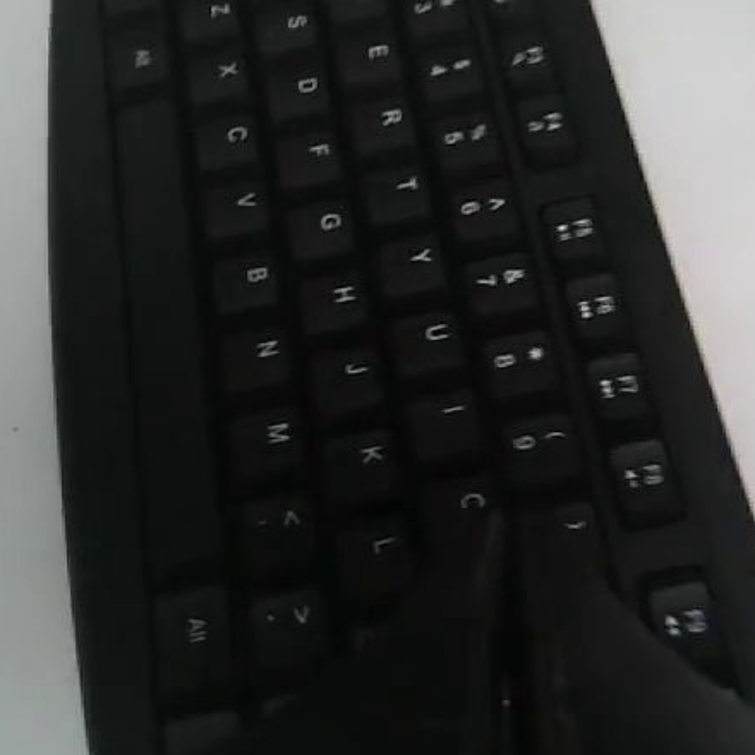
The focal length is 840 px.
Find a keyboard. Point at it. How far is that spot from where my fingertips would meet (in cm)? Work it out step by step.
Where the fingertips would meet: at (509, 615), depth ≈ 12.0 cm
Keyboard: at (371, 313), depth ≈ 18.9 cm
Ahead = object depth − fingertip depth = 18.9 − 12.0 = 6.9 cm
Right of the fingertips ≈ -3.0 cm
Down from the fingertips ≈ -4.8 cm
Total distance = √(ahead² + right² + down²) = √(6.9² + (-3.0)² + (-4.8)²) = 8.9 cm
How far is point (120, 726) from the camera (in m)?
0.169
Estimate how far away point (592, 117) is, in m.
0.202
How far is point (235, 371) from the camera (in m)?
0.187
